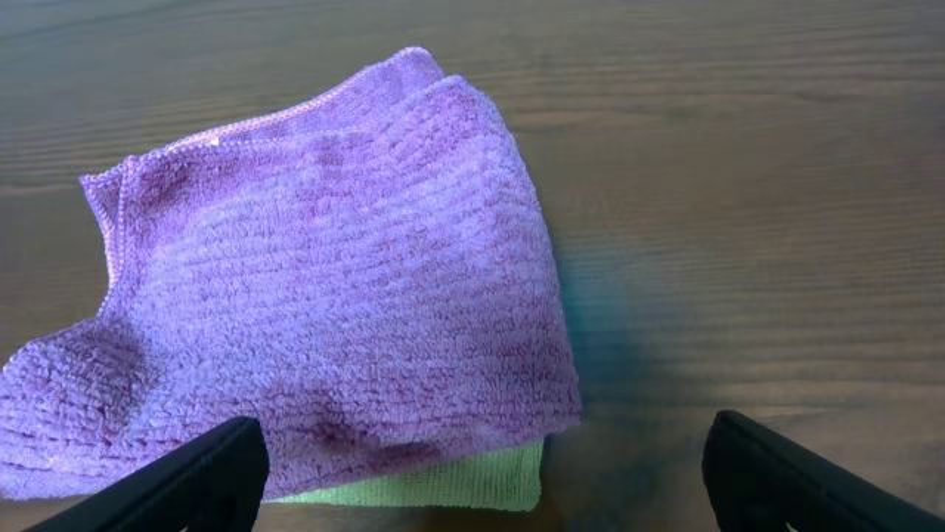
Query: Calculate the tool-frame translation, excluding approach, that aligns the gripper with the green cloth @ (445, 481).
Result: Shift 0.9 cm left and 5.8 cm down.
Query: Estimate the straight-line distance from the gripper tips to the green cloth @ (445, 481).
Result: 7.0 cm away.
